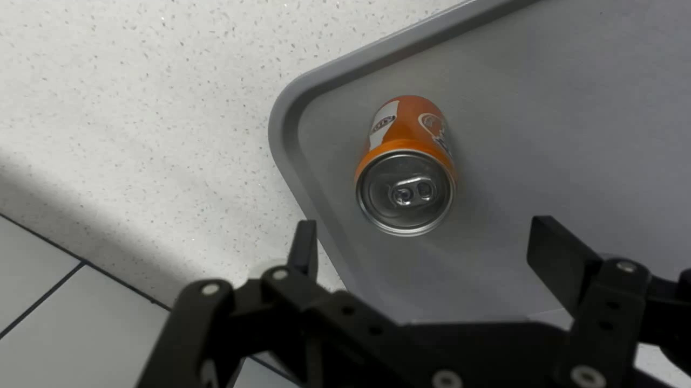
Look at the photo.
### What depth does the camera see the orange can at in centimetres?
About 20.5 centimetres.

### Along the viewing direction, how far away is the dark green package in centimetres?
I can't find the dark green package in this picture.

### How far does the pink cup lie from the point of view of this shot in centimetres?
This photo doesn't show any pink cup.

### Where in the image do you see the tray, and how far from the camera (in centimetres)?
(540, 135), 29.0 centimetres

